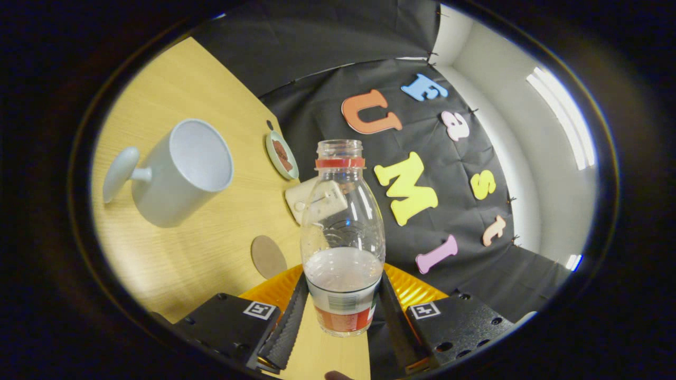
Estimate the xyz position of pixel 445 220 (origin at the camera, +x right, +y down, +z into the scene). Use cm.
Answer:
(58.4, 15.9, 86.0)

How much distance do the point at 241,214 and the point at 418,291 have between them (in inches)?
11.92

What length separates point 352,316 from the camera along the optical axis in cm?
10.1

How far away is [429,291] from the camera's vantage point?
0.08m

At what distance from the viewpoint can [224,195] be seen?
253 millimetres

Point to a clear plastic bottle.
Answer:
[341,237]

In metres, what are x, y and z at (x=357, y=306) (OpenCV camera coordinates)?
(0.010, 0.090, 0.099)

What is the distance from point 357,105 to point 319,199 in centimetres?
98.2

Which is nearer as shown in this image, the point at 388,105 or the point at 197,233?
the point at 197,233

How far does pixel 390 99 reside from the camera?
0.90 metres

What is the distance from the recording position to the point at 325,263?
3.82 inches

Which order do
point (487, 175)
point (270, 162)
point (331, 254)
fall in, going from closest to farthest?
point (331, 254) < point (270, 162) < point (487, 175)

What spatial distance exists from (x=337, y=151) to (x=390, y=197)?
780 mm

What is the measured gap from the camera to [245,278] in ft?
0.64

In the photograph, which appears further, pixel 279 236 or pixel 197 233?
pixel 279 236

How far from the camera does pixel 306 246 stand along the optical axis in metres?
0.10

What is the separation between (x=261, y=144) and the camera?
50.0 cm

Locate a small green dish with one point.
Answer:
(282, 154)

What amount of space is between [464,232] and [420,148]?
0.65 m

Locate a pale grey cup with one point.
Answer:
[179,171]

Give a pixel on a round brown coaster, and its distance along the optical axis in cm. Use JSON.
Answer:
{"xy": [269, 257], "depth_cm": 28.2}

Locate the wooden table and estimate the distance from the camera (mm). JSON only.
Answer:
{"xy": [211, 248], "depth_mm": 170}
